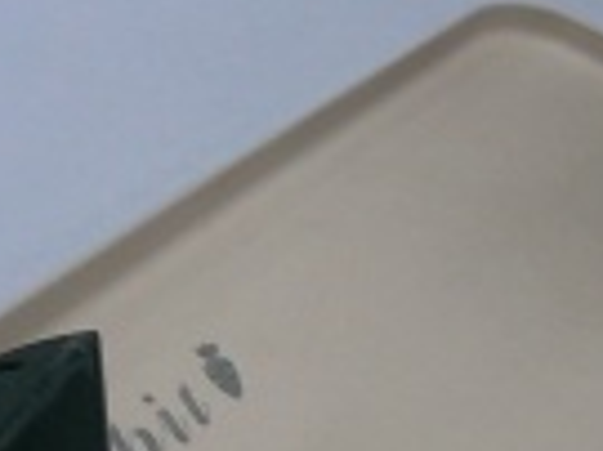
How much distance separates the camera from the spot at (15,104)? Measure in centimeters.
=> Approx. 34.9cm
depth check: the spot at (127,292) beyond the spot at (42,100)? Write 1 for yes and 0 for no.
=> 0
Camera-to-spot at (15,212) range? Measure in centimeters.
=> Approx. 30.8cm
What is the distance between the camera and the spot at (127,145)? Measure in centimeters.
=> Approx. 34.1cm
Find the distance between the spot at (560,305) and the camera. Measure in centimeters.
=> Approx. 30.3cm
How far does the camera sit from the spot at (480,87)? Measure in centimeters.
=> Approx. 39.4cm
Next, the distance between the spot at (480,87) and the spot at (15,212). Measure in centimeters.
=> Approx. 18.9cm
